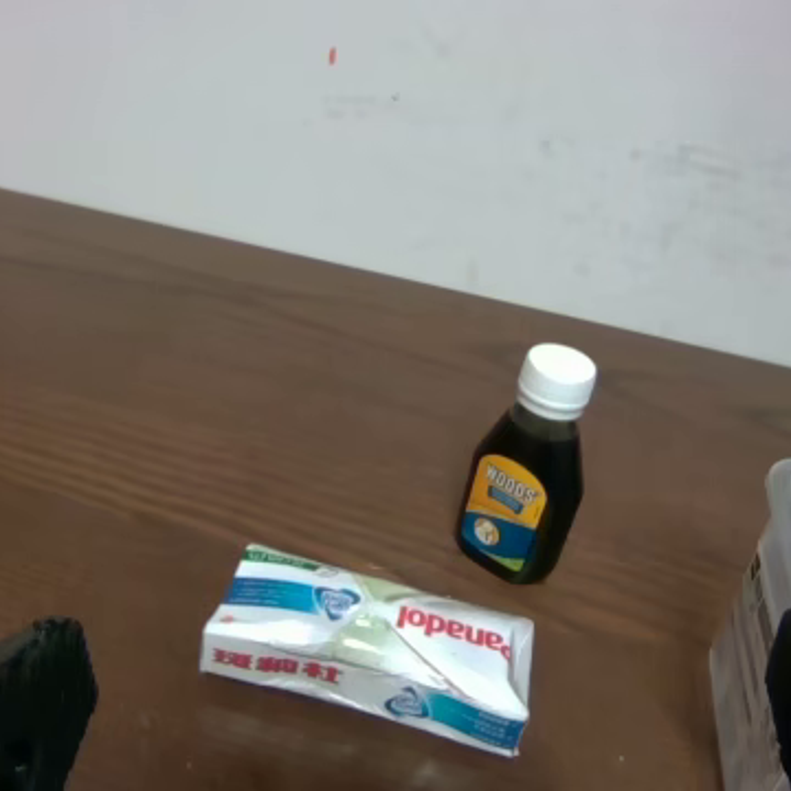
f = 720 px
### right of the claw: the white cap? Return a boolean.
true

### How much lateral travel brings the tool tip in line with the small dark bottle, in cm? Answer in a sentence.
The horizontal offset in the image from the tool tip to the small dark bottle is 4.8 cm to the right.

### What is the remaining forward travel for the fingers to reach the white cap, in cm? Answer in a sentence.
The axial distance from the jaws to the white cap is 19.2 cm.

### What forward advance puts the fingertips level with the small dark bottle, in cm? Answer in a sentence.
In the gripper's forward direction, the gap from the tips to the small dark bottle measures 19.3 cm.

